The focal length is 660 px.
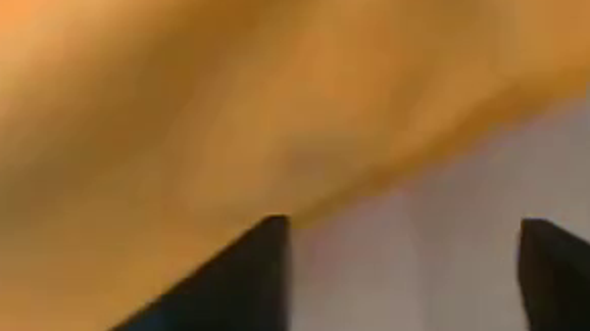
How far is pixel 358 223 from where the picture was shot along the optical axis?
24.1 centimetres

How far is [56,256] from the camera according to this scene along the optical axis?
216 millimetres

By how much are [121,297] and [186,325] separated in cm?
15.9

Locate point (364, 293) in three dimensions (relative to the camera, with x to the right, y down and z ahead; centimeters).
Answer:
(2.5, 4.5, 23.3)

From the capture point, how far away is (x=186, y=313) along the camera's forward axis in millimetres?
73

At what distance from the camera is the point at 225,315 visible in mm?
72

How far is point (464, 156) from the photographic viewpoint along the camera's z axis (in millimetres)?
253

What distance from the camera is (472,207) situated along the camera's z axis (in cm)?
24.7

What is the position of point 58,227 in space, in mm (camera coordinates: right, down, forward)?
(-73, 19, 214)

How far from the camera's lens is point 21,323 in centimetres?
21.5

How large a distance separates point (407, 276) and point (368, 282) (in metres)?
0.014

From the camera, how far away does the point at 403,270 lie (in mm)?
237

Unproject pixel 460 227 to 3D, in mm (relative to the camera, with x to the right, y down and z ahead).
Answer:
(62, 23, 244)

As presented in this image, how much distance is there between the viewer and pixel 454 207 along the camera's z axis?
246 mm
